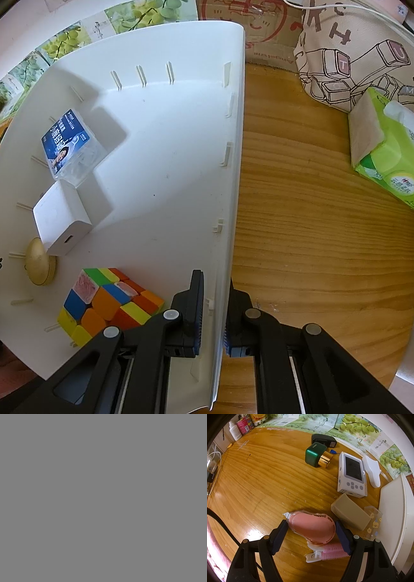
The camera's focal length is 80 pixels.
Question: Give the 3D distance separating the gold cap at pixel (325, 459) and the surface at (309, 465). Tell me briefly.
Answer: Best guess: 38 mm.

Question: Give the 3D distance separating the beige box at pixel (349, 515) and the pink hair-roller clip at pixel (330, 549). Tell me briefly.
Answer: Best guess: 56 mm.

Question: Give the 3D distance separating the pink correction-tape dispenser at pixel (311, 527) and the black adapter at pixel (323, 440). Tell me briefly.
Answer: Best guess: 179 mm.

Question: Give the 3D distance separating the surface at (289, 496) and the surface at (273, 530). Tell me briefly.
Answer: Best guess: 66 mm.

